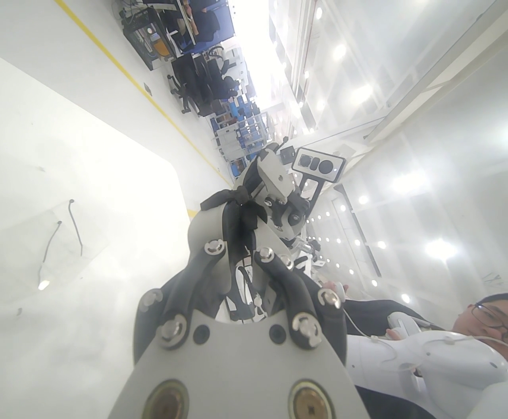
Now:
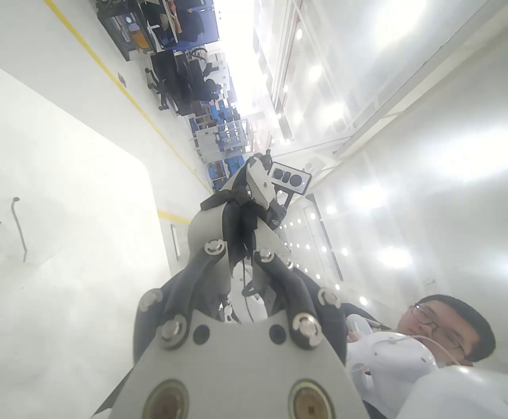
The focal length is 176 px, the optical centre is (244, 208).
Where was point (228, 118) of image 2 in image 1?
[248, 113]
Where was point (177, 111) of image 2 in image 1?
[199, 112]
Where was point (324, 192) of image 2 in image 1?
[355, 181]
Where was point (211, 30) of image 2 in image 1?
[226, 26]
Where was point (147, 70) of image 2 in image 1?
[168, 76]
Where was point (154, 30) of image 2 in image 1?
[172, 36]
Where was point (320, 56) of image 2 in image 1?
[344, 33]
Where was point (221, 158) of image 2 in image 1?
[243, 154]
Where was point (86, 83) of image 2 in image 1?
[118, 96]
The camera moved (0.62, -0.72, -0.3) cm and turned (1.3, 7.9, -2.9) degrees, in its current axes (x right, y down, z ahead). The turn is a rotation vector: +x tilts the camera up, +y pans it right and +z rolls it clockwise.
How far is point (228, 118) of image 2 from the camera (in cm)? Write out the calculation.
Match in image 1: (248, 113)
Lens distortion: small
Without the rotation = (248, 113) rotated by (-1.3, -7.9, 2.9) degrees = (228, 117)
Disparity in y = 117 - 118 = -1 px, too small to triangulate
Depth by eye ≈ 681.2 cm
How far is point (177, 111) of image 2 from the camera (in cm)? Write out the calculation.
Match in image 1: (199, 112)
Lens distortion: small
Without the rotation = (199, 112) rotated by (-1.3, -7.9, 2.9) degrees = (178, 110)
Disparity in x = 178 - 177 = 1 px, too small to triangulate
Depth by eye ≈ 414.2 cm
